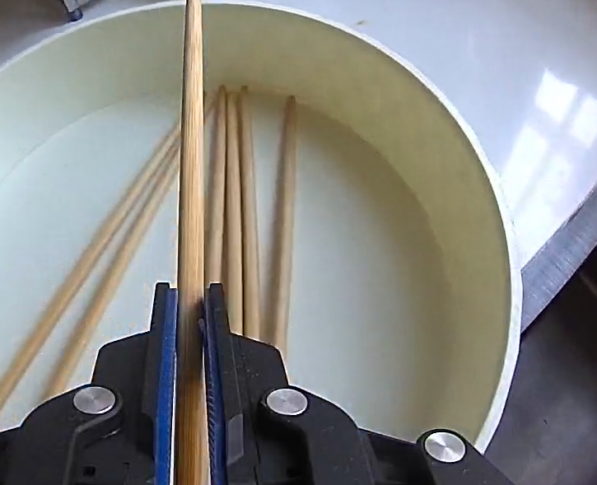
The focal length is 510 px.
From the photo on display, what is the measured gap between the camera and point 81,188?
25.7 cm

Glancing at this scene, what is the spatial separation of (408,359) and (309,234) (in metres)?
0.075

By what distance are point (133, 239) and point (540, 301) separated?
214 mm

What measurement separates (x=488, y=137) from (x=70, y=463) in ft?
0.963

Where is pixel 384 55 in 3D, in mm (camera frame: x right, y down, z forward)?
(42, -83, 217)

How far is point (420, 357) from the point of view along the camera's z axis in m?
0.212

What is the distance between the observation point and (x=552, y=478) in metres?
0.375

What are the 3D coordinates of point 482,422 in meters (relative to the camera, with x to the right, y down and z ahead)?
(0.060, 0.057, 0.146)

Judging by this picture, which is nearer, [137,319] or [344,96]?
[137,319]

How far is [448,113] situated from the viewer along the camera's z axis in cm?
20.0

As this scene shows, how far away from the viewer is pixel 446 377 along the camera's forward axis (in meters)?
0.204

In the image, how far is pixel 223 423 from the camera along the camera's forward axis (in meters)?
0.078

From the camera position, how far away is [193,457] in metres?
0.105

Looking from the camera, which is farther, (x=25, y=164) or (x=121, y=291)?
(x=25, y=164)

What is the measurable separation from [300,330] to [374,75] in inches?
4.79

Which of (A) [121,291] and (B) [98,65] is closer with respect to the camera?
(A) [121,291]

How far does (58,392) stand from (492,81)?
318 mm

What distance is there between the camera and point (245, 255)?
0.232 m

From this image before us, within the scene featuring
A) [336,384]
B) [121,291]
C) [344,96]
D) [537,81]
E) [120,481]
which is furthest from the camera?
[537,81]

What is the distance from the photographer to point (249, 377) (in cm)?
9.0

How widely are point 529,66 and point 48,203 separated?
1.087ft

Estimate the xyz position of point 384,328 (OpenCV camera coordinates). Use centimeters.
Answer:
(3.8, 3.8, 21.9)

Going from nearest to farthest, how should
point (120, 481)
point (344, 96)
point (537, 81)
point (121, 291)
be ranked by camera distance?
point (120, 481) < point (121, 291) < point (344, 96) < point (537, 81)
